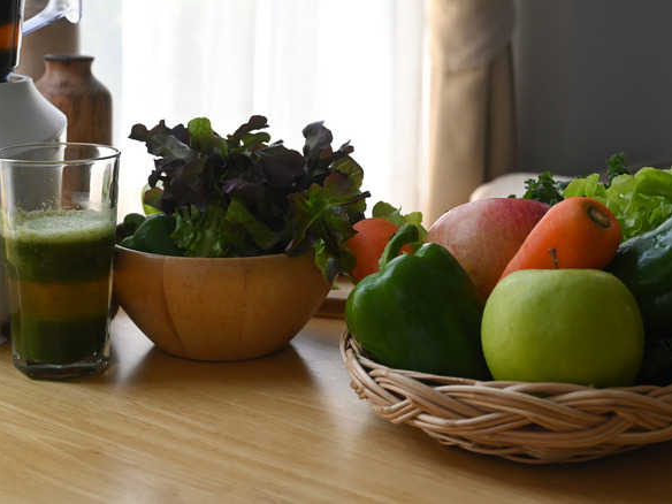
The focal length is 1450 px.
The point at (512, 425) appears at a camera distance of 76 cm.
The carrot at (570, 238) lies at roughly 82 cm from the camera.
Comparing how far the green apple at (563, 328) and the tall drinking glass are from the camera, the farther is the tall drinking glass.
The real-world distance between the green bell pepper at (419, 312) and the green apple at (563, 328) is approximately 9 cm.
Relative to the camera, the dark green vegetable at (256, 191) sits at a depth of 89 cm.
